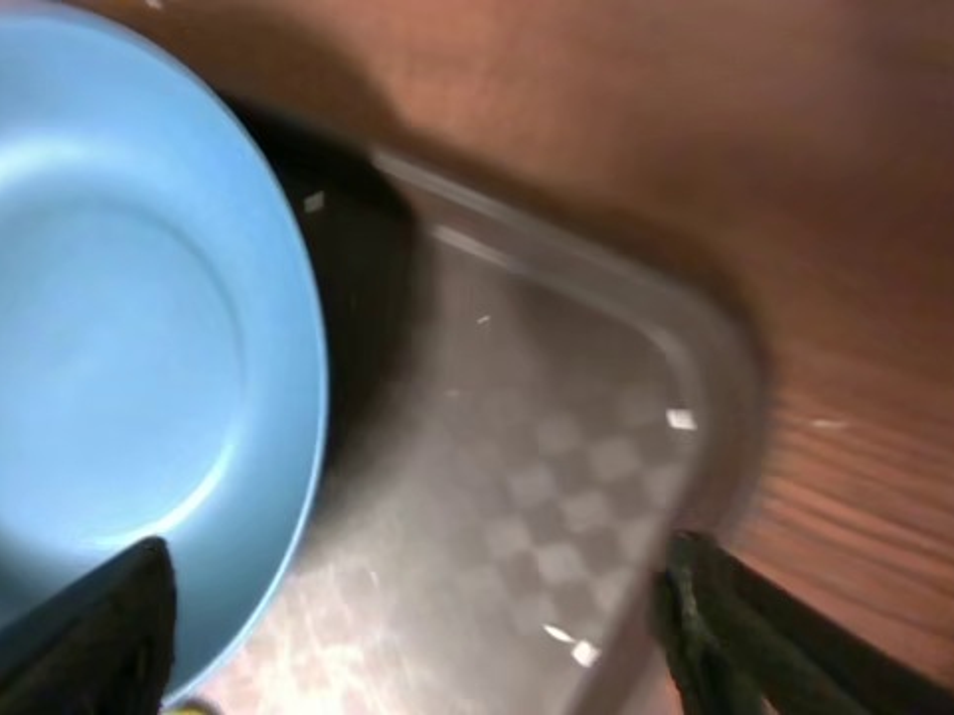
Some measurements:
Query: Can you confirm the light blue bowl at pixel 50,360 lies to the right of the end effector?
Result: Nope.
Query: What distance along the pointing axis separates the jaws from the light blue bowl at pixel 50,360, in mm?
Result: About 131 millimeters.
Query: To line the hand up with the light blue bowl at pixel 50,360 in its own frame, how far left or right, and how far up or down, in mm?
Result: 125 millimeters left, 24 millimeters down.
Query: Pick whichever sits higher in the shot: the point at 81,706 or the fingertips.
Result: The fingertips.
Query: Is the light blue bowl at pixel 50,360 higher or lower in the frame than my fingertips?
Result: Higher.
